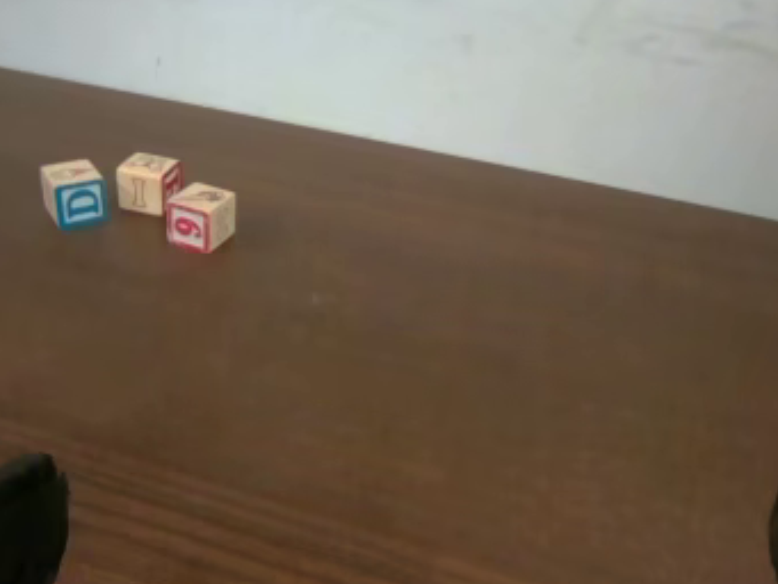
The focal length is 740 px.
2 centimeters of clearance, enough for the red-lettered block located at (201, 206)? Nope
